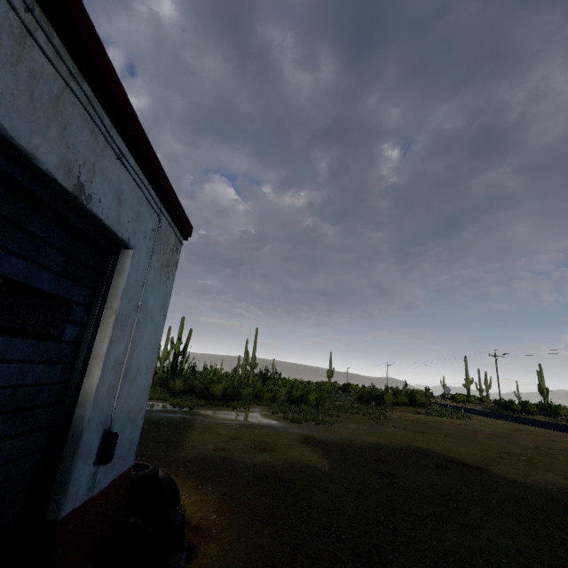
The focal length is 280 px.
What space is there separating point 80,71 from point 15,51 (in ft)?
1.71

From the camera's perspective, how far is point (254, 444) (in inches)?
389

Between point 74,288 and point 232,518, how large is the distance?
4.37m

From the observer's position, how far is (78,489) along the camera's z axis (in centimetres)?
251

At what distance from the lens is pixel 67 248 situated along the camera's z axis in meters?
2.28

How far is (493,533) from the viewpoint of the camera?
4.97 meters

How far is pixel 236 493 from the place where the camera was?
5.61m

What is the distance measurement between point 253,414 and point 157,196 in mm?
17333

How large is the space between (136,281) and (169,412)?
15.0m

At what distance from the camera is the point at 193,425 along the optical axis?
40.4 feet

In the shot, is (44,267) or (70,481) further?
(70,481)

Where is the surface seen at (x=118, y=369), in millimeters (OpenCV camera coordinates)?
(-1726, 893, 2961)

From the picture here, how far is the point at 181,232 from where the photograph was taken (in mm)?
4320

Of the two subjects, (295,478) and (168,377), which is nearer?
(295,478)

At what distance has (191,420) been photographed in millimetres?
13641

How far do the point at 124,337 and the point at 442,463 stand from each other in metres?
11.2

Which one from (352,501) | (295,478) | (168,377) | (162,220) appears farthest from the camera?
(168,377)

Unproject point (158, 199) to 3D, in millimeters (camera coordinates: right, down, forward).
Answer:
(-1527, -1031, 3453)

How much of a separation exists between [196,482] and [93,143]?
654 cm

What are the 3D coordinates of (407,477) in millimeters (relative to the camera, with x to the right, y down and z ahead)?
(3404, 5307, 7809)

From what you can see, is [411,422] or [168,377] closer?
[411,422]

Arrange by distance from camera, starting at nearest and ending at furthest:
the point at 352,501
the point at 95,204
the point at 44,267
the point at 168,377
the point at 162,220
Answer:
1. the point at 44,267
2. the point at 95,204
3. the point at 162,220
4. the point at 352,501
5. the point at 168,377

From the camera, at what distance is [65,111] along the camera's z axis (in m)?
1.89
